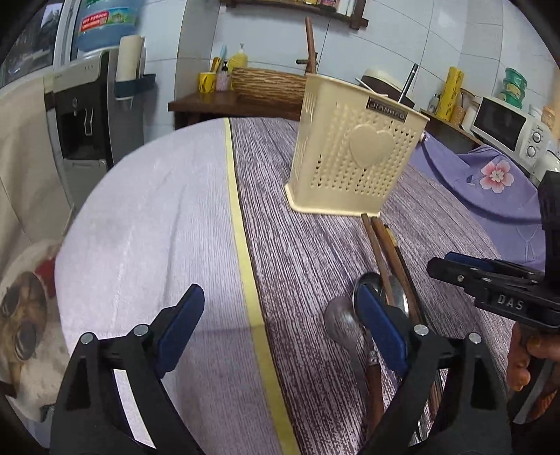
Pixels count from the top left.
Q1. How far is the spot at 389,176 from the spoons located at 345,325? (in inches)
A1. 7.2 in

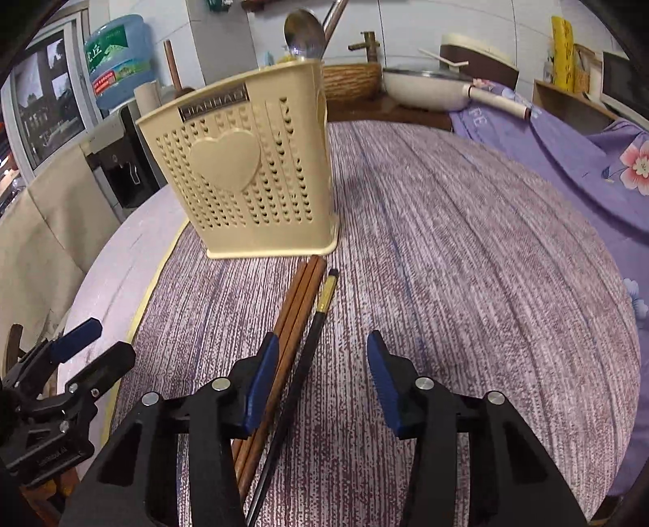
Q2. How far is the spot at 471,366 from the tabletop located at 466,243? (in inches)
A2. 4.6 in

